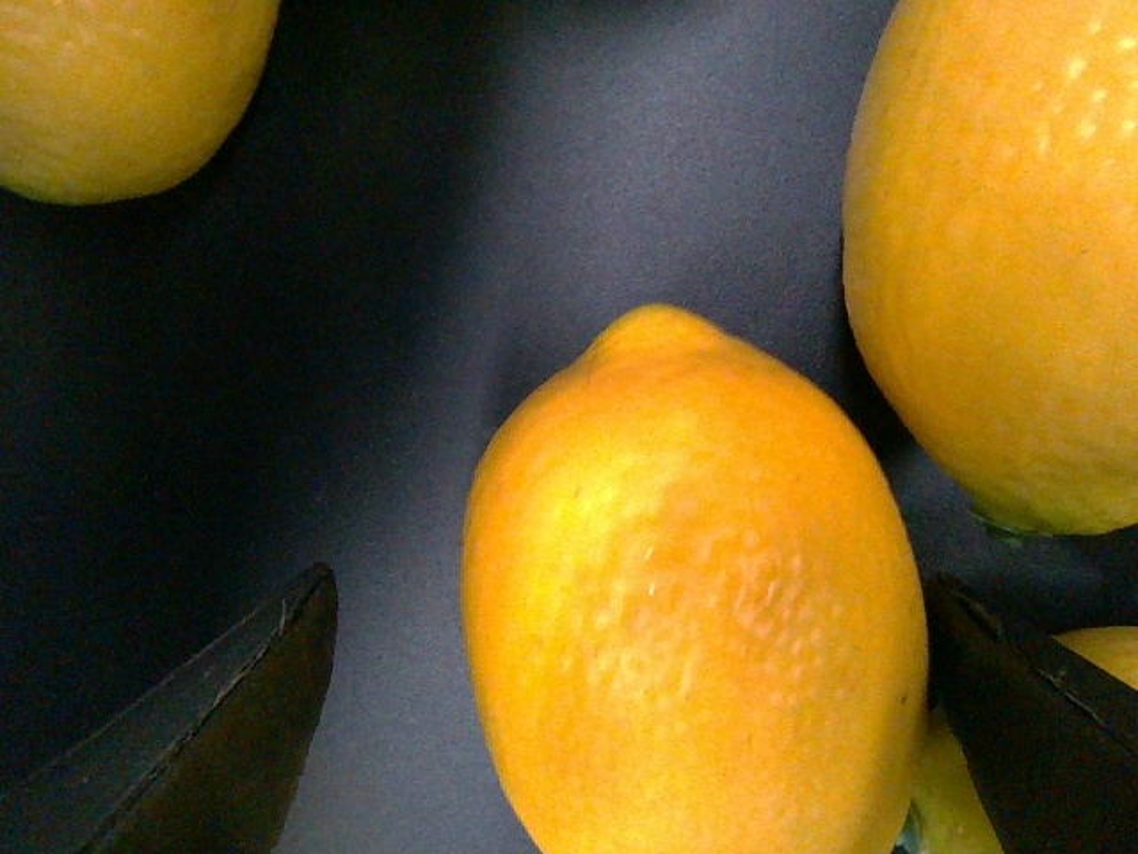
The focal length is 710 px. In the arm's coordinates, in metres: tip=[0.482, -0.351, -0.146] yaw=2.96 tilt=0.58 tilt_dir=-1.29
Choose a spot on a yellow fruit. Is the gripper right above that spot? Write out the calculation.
Yellow fruit: at (694, 612)
Going straight down, the gripper lands at: (625, 594)
Error right in the image: about 0.012 m
Error up in the image: about 0.004 m
Image right, in the arm's axes = (cos(yaw), sin(yaw)) = (cos(2.96), sin(2.96)) = (-0.984, 0.181)
Image up, in the arm's axes = (-sin(yaw), cos(yaw)) = (-0.181, -0.984)
Move = error right * image right + error up * image up = 0.012 * (-0.984, 0.181) + 0.004 * (-0.181, -0.984) = (-0.013, -0.002) m
New position = tip + move = (0.482, -0.351) + (-0.013, -0.002) = (0.469, -0.353) m
Distance to move = sqrt((-0.013)^2 + (-0.002)^2) = 0.013 m
Lined up (within 0.02 m)? 0.013 < 0.02, so yes
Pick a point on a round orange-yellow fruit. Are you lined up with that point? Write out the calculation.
Round orange-yellow fruit: at (125, 93)
Going straight down, the gripper lands at: (625, 594)
Error right in the image: about -0.074 m
Error up in the image: about 0.072 m
Image right, in the arm's axes = (cos(yaw), sin(yaw)) = (cos(2.96), sin(2.96)) = (-0.984, 0.181)
Image up, in the arm's axes = (-sin(yaw), cos(yaw)) = (-0.181, -0.984)
Move = error right * image right + error up * image up = -0.074 * (-0.984, 0.181) + 0.072 * (-0.181, -0.984) = (0.060, -0.084) m
New position = tip + move = (0.482, -0.351) + (0.060, -0.084) = (0.542, -0.435) m
Distance to move = sqrt(0.060^2 + (-0.084)^2) = 0.103 m
Lined up (within 0.02 m)? 0.103 >= 0.02, so no
